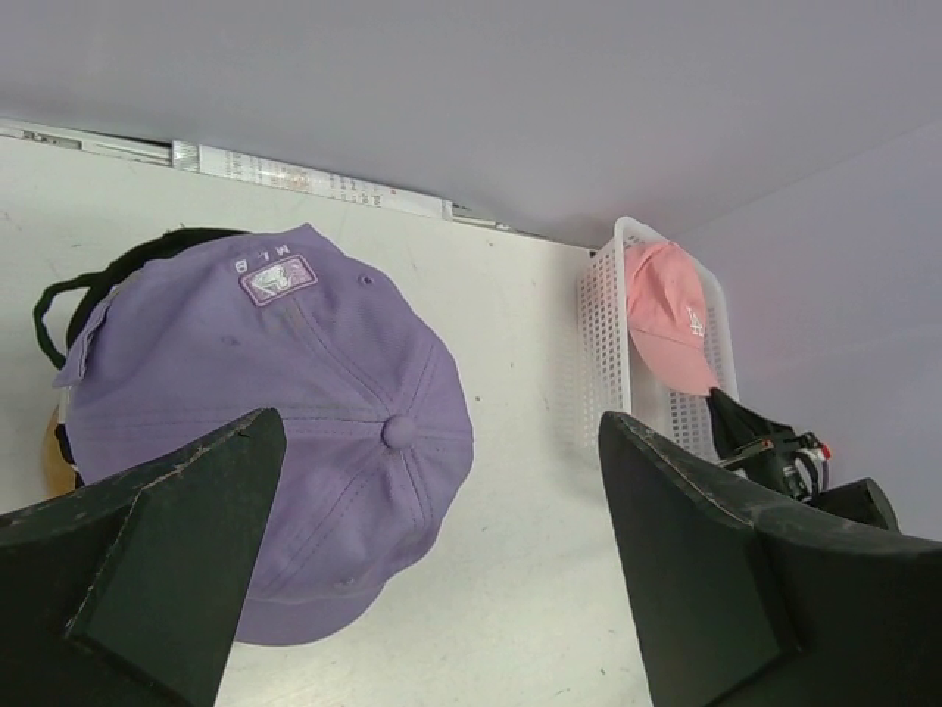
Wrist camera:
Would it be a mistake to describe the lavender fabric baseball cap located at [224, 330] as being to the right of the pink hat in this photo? yes
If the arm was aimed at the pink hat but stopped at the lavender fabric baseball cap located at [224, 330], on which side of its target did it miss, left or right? left
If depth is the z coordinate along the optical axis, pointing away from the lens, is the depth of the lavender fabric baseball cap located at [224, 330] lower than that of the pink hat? yes
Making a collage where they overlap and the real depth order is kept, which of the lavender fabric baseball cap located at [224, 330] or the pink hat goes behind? the pink hat
